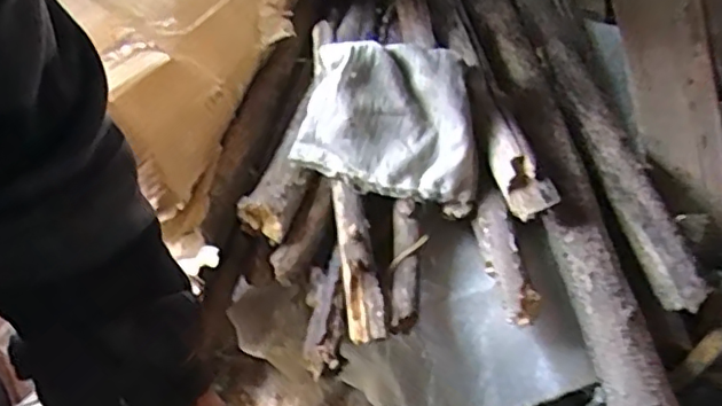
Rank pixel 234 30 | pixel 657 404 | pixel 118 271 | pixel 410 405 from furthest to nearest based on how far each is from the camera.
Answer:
pixel 234 30
pixel 410 405
pixel 657 404
pixel 118 271

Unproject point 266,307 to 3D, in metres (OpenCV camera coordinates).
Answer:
(-0.100, 0.111, 0.719)

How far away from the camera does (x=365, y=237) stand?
2.017 ft

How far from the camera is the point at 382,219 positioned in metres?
0.648

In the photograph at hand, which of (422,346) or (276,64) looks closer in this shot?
(422,346)

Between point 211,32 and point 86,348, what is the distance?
16.31 inches

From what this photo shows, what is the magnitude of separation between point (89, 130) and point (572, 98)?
0.512 m

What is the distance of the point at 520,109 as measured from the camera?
715 mm

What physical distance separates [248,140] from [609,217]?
0.382 meters

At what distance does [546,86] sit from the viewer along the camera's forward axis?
0.729 metres

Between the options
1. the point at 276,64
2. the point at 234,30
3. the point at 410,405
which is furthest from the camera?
the point at 276,64

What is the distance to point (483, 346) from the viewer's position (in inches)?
24.56

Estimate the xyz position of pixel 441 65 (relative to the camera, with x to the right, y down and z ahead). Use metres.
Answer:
(0.076, -0.129, 0.638)

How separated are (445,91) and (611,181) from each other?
194 millimetres

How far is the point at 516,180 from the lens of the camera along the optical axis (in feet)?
2.084

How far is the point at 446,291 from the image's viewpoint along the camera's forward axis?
638 millimetres

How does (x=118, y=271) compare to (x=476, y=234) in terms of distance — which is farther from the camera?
(x=476, y=234)

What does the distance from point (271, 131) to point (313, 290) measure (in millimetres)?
227

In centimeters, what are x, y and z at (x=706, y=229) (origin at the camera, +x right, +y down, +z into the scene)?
(35.9, 2.8, 70.4)

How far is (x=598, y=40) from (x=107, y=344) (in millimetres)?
675

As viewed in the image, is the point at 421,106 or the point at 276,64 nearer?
the point at 421,106

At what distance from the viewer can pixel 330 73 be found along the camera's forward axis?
0.639 meters

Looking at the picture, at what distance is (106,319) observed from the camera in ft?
1.263
